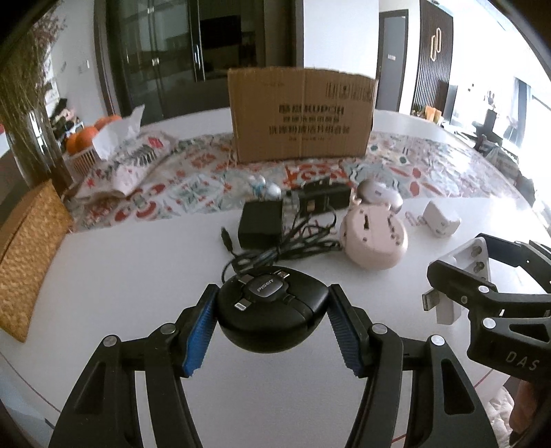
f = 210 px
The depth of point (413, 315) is 15.2 cm.
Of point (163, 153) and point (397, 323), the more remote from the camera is point (163, 153).
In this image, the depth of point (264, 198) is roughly 24.1 cm.
